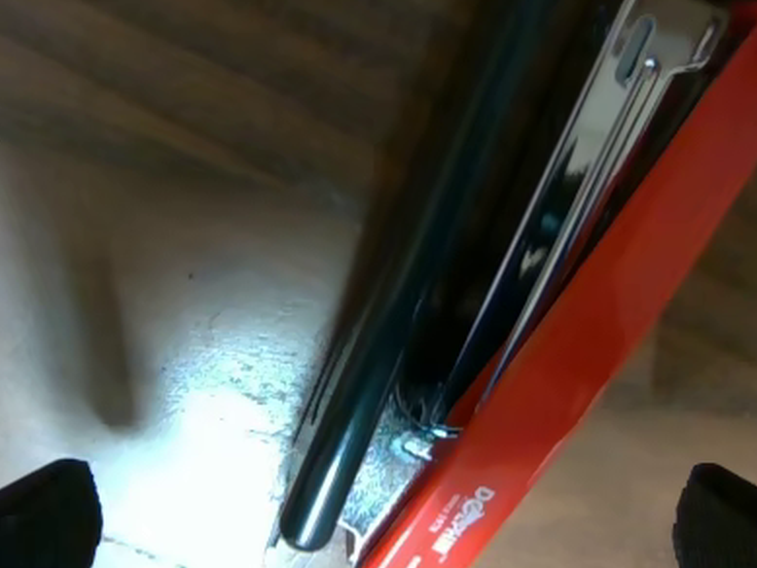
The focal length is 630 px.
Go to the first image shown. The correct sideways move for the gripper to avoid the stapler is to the left.
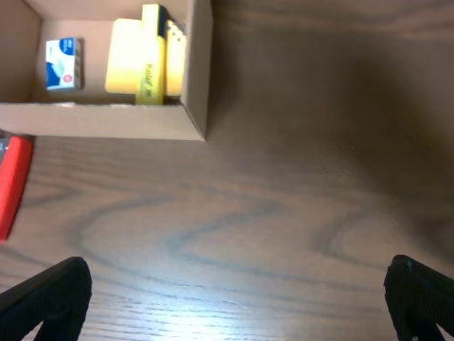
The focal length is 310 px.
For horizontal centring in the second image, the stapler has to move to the right.
